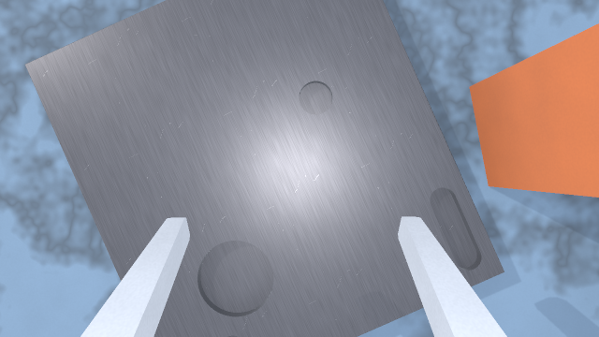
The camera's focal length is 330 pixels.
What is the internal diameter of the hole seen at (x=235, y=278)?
40 millimetres.

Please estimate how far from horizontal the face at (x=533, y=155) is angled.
90 deg.

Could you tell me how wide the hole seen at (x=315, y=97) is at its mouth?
18 millimetres.

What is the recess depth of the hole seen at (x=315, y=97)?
4 millimetres.

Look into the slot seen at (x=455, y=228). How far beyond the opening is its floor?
5 millimetres.

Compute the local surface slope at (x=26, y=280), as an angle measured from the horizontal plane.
0 deg.

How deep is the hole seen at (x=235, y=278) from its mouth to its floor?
5 millimetres.

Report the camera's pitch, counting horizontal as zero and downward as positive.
89 deg.

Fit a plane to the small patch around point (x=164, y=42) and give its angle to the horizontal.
0 deg.

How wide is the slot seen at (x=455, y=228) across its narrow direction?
14 millimetres.

